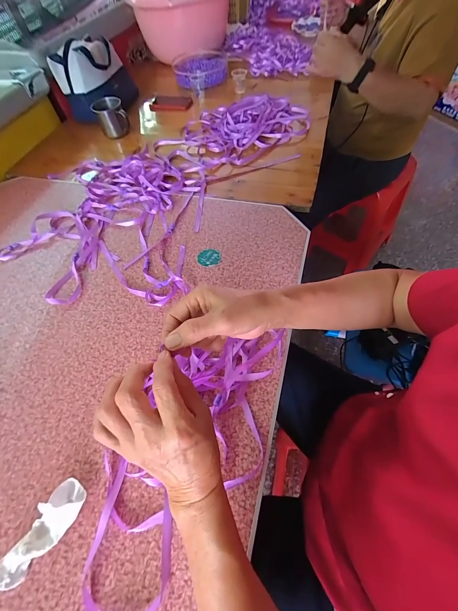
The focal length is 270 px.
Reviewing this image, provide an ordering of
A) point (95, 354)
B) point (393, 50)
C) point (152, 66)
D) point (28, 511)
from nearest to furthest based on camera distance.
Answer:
1. point (28, 511)
2. point (95, 354)
3. point (393, 50)
4. point (152, 66)

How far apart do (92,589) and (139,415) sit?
0.24m

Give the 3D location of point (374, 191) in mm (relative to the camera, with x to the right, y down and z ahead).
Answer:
(513, -401, 952)

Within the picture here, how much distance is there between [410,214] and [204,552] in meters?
1.68

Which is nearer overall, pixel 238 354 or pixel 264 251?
pixel 238 354

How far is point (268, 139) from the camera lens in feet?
2.31

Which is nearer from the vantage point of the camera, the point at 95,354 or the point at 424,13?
the point at 95,354

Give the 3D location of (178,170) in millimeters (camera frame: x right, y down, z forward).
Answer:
(-124, -333, 666)

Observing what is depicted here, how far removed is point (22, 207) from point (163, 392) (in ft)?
2.25

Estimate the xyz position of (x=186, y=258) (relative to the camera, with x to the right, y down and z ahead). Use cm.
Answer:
(-8.3, -9.3, 53.2)

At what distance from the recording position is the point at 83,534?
0.31m

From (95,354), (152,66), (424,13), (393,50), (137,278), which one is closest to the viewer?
(95,354)

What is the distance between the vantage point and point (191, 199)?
0.62m

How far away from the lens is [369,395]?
0.46m

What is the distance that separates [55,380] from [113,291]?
174 millimetres

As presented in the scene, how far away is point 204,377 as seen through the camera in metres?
0.39

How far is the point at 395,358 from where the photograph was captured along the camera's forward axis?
0.70 meters

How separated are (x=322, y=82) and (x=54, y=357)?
981 mm

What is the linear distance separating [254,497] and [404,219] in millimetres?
1552

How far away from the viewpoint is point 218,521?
244 mm

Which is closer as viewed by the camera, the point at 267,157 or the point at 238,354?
the point at 238,354

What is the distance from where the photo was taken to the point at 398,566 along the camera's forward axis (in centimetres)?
20.0

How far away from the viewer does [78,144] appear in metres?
0.82
